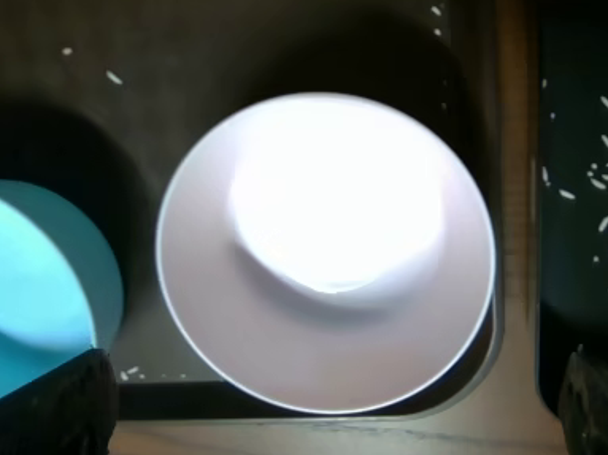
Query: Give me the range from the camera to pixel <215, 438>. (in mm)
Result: 274mm
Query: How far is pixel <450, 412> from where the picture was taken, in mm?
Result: 247mm
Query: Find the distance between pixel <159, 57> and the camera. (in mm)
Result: 216mm
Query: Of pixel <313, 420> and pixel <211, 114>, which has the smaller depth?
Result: pixel <211, 114>
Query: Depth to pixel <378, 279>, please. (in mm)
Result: 227mm
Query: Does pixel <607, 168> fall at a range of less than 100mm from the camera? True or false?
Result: false
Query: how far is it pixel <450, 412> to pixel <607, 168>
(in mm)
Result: 133mm
